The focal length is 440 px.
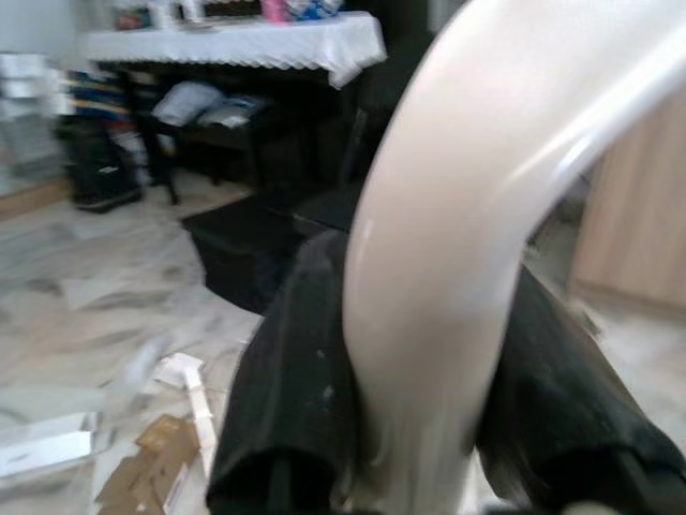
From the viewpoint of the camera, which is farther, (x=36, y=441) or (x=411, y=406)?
(x=36, y=441)

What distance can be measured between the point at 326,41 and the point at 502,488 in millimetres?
1314

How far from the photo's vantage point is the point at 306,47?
1.277 meters

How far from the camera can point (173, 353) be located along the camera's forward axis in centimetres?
118.6

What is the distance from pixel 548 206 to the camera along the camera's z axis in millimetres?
69

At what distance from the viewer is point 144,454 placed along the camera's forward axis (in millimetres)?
921

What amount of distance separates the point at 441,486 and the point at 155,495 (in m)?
0.974

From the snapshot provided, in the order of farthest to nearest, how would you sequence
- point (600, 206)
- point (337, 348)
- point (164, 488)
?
point (600, 206), point (164, 488), point (337, 348)

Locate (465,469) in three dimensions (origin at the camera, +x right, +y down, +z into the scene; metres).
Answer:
(0.020, 0.037, 0.072)

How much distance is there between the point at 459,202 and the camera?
0.212 feet

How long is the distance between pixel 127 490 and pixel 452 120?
104.6 centimetres

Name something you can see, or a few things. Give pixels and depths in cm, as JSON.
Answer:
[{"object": "cream plastic dustpan handle", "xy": [472, 215], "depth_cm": 6.5}]

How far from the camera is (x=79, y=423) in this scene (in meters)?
0.976

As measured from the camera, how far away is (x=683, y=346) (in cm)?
110.1

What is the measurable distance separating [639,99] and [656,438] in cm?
5.1

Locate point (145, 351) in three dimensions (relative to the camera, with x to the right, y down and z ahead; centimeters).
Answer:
(-53.7, 27.9, 117.1)

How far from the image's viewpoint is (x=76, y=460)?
0.929m

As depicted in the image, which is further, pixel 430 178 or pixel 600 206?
pixel 600 206
